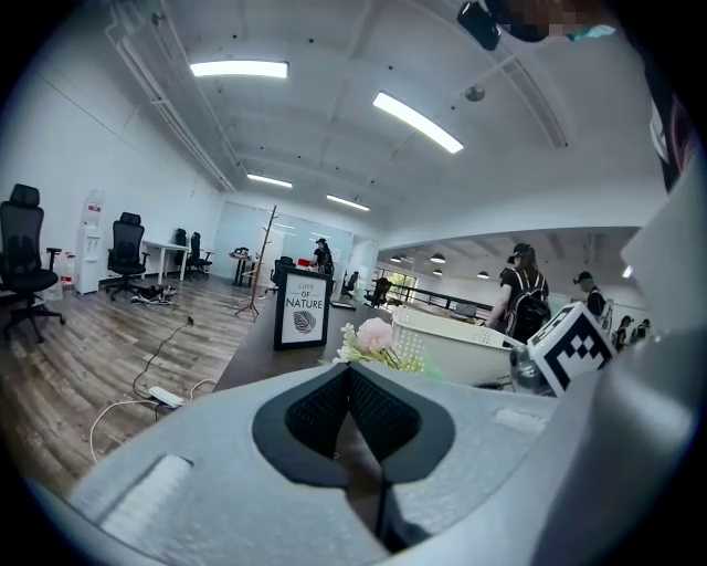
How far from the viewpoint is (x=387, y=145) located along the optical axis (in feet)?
9.19

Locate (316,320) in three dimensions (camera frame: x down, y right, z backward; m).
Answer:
(0.111, -0.091, -0.452)

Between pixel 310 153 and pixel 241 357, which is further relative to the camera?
pixel 310 153

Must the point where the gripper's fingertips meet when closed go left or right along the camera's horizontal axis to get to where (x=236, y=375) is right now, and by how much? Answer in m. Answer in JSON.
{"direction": "left", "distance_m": 0.206}

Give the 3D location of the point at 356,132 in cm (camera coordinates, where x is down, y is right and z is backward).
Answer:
(-290.4, 13.6, -264.3)

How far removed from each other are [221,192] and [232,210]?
726mm

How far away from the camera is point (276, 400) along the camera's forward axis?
0.197 ft

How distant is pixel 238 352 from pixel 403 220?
5.07 meters

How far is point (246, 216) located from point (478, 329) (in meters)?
5.74

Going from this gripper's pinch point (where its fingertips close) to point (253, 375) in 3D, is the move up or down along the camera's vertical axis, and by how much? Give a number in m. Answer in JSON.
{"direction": "down", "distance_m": 0.120}

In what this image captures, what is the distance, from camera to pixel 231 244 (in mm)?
4309

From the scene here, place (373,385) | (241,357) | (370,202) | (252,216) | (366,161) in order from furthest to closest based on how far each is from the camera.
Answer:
(370,202), (252,216), (366,161), (241,357), (373,385)

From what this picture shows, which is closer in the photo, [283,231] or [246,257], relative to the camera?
[246,257]

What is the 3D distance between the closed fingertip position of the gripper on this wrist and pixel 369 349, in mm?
63

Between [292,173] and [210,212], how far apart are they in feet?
8.81

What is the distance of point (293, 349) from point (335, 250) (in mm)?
4982

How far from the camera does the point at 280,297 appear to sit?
15.08 inches

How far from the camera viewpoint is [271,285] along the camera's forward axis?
449.6 centimetres

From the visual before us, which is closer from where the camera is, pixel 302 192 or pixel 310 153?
pixel 310 153

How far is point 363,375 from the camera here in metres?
0.09

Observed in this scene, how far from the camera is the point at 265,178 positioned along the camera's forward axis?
145.46 inches

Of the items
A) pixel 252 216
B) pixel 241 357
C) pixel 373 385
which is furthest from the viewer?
pixel 252 216

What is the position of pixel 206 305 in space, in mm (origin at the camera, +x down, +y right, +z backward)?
(414, -2305, -2191)

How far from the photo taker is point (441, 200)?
3304 mm

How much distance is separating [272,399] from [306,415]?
0.02 m

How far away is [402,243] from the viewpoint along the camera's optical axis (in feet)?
15.05

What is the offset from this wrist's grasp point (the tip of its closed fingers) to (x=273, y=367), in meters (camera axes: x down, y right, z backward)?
(0.124, -0.161, -0.188)
